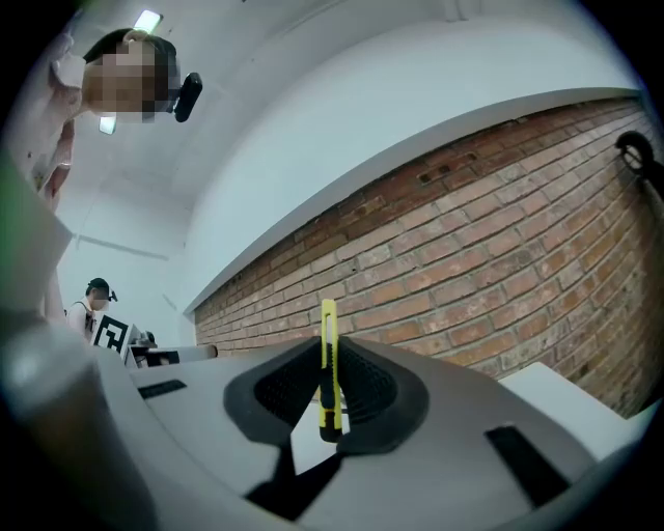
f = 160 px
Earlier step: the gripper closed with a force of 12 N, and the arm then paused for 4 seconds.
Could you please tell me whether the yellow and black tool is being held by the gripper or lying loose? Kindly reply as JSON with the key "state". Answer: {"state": "held"}
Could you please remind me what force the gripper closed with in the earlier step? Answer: 12 N
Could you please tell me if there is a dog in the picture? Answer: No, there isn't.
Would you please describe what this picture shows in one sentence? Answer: A gripper with black fingers holds a yellow and black utility knife in a white room with a brick wall, with people wearing head-mounted devices on the left.
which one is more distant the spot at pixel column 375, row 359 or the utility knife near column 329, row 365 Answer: The utility knife near column 329, row 365.
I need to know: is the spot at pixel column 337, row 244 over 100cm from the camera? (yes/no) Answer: No.
